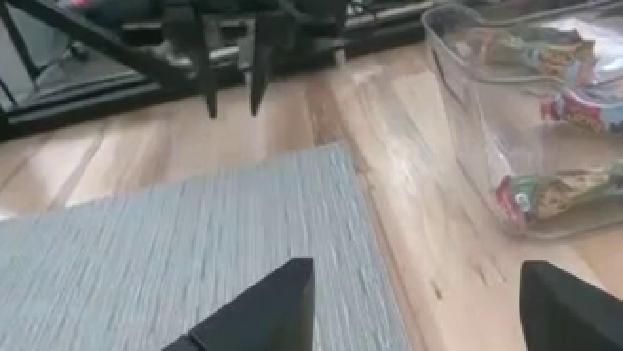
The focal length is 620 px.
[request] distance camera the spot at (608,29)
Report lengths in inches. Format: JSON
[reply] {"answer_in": 24.0}
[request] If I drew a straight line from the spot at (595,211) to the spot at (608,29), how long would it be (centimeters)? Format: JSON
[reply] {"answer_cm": 34.0}
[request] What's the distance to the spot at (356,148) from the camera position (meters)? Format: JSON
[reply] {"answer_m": 0.522}
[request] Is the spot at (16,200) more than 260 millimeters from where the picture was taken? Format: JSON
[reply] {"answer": true}
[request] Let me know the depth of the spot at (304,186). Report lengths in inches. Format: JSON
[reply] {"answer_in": 19.1}
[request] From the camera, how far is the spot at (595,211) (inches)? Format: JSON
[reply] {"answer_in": 13.9}
